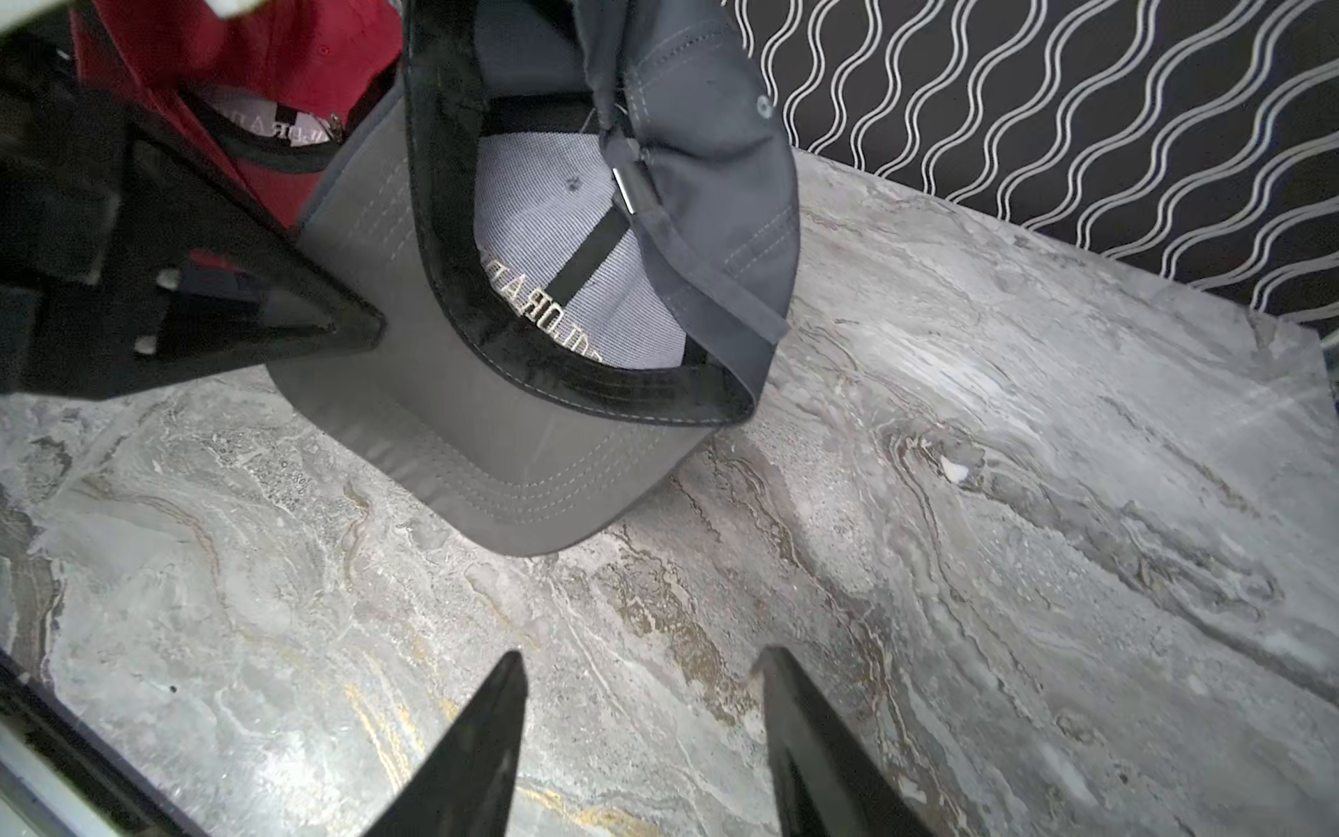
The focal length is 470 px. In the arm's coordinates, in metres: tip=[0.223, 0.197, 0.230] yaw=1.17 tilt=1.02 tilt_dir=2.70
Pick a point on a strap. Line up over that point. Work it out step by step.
Strap: pixel (607, 234)
Spot straight below the gripper: (629, 706)
Gap right in the image ≈ -0.022 m
Gap up in the image ≈ 0.199 m
Image right, in the arm's axes = (cos(yaw), sin(yaw)) = (cos(1.17), sin(1.17)) = (0.390, 0.921)
Image up, in the arm's axes = (-sin(yaw), cos(yaw)) = (-0.921, 0.390)
Move = gap right × image right + gap up × image up = -0.022 × (0.390, 0.921) + 0.199 × (-0.921, 0.390) = (-0.192, 0.057) m
New position = tip + move = (0.223, 0.197) + (-0.192, 0.057) = (0.031, 0.254) m
Distance to move = √((-0.192)² + 0.057²) = 0.200 m
Already lined up (within 0.02 m)? 0.200 ≥ 0.02, so no
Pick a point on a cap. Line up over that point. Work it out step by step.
Cap: pixel (565, 236)
Spot straight below the gripper: (629, 706)
Gap right in the image ≈ -0.043 m
Gap up in the image ≈ 0.197 m
Image right, in the arm's axes = (cos(yaw), sin(yaw)) = (cos(1.17), sin(1.17)) = (0.390, 0.921)
Image up, in the arm's axes = (-sin(yaw), cos(yaw)) = (-0.921, 0.390)
Move = gap right × image right + gap up × image up = -0.043 × (0.390, 0.921) + 0.197 × (-0.921, 0.390) = (-0.198, 0.037) m
New position = tip + move = (0.223, 0.197) + (-0.198, 0.037) = (0.025, 0.234) m
Distance to move = √((-0.198)² + 0.037²) = 0.201 m
Already lined up (within 0.02 m)? 0.201 ≥ 0.02, so no
